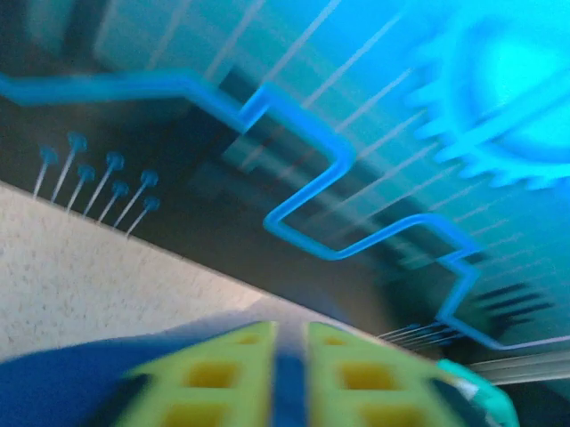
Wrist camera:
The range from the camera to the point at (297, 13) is 22.8 cm.
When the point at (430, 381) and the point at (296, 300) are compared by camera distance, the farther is the point at (296, 300).
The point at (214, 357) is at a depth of 7.0 cm.
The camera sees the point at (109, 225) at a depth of 43.5 cm.
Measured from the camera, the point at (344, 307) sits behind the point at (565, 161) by 26.8 cm.
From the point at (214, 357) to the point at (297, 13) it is 22.7 cm.
